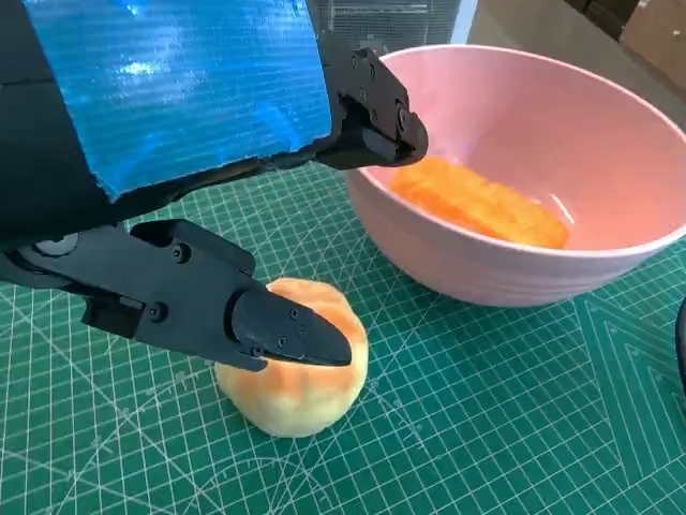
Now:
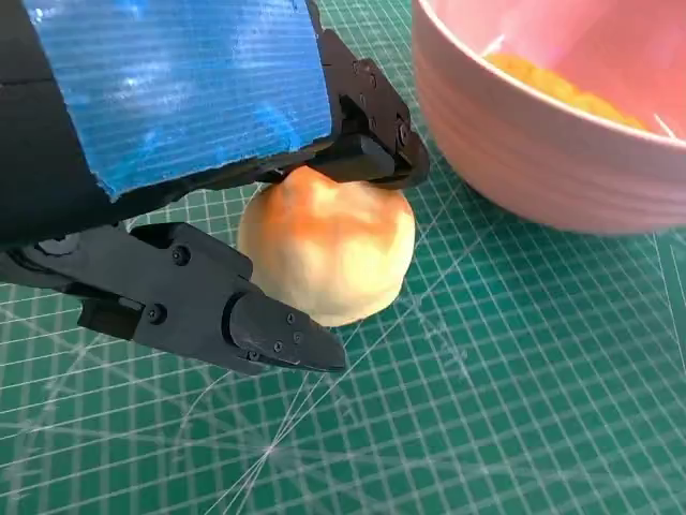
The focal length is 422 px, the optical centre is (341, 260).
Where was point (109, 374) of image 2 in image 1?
[103, 496]
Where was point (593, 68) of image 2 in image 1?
[500, 156]
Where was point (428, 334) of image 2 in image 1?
[386, 413]
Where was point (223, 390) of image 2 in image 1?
[210, 493]
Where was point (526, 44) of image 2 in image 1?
[443, 142]
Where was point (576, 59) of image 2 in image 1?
[485, 150]
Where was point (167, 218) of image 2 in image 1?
hidden
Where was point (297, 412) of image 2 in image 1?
[278, 505]
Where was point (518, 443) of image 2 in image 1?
[474, 504]
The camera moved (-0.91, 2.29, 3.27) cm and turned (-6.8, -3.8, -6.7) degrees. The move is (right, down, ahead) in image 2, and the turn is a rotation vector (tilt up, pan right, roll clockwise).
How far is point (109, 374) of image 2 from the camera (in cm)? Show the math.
Same point in image 1: (103, 496)
Lens distortion: small
Corrected for the turn = (103, 496) rotated by (6.8, 3.8, 6.7) degrees = (129, 403)
Disparity in y = 403 - 374 = 29 px
Pixels from centre = 403 - 260 = 143 px
Depth = (focal length · move down - pixels from centre · move ahead) / disparity = (422 · 2.29 - 143 · 3.27) / 29 = (966.38 - 467.61) / 29 = 498.77 / 29 = 17.2 cm
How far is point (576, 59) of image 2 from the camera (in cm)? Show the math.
Same point in image 1: (485, 150)
Lens distortion: small
Corrected for the turn = (485, 150) rotated by (6.8, 3.8, 6.7) degrees = (539, 112)
Disparity in y = 112 - 59 = 53 px
Pixels from centre = 112 - 260 = -148 px
Depth = (focal length · move down - pixels from centre · move ahead) / disparity = (422 · 2.29 - (-148) · 3.27) / 53 = (966.38 - (-483.96)) / 53 = 1450.34 / 53 = 27.4 cm
